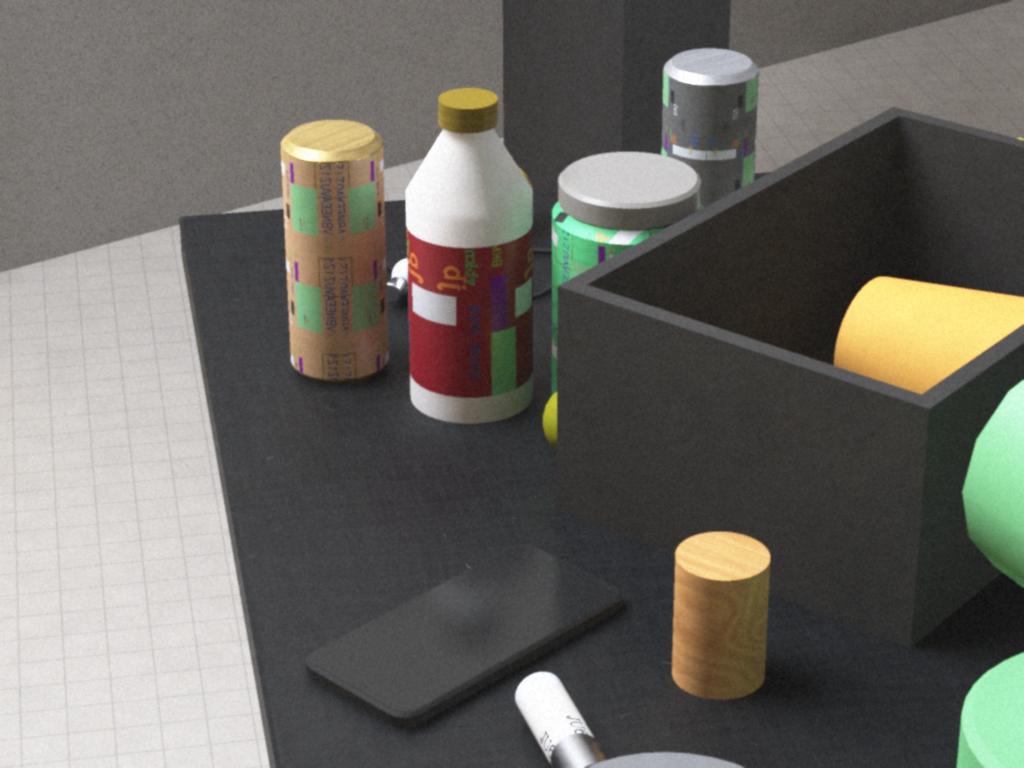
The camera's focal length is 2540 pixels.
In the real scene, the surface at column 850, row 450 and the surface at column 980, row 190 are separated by 0.31 m, point to point.
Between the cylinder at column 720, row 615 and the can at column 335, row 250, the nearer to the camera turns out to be the cylinder.
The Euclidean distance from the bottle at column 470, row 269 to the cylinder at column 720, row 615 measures 0.28 m.
